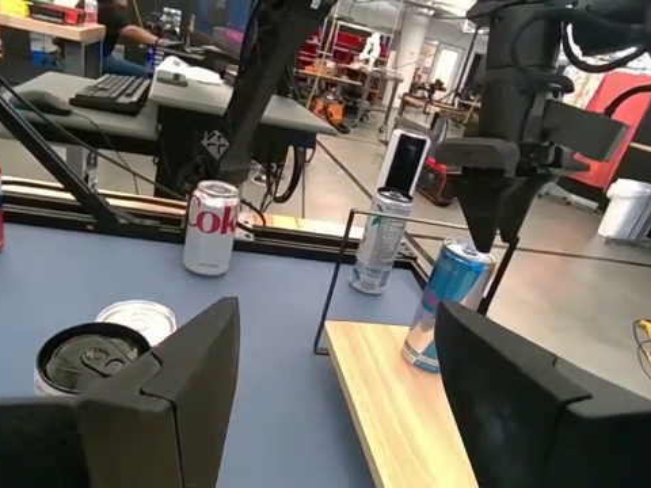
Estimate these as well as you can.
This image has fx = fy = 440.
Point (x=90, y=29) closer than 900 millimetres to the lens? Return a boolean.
false
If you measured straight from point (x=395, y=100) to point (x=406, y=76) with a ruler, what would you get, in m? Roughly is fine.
about 0.27 metres
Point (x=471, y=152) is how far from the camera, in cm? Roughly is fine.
about 35 centimetres
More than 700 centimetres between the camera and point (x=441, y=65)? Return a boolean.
false
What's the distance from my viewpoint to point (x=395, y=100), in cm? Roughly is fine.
about 476 centimetres
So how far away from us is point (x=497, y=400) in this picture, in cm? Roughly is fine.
about 8 centimetres
